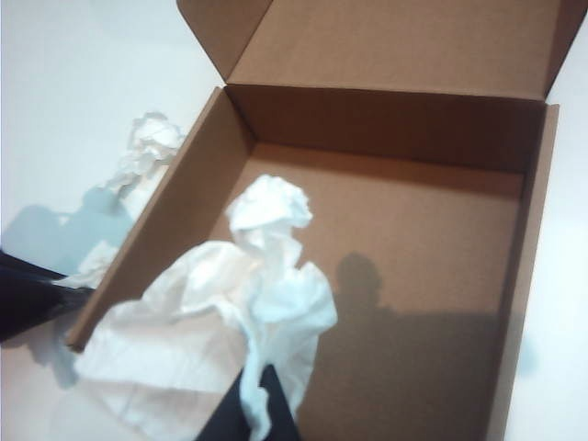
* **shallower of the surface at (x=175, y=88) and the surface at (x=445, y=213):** surface at (x=445, y=213)
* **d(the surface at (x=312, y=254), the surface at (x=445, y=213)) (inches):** 3.3
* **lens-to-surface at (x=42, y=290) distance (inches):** 10.4
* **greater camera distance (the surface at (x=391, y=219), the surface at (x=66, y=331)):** surface at (x=66, y=331)
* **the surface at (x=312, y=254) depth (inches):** 10.5
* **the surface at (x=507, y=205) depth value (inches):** 9.5
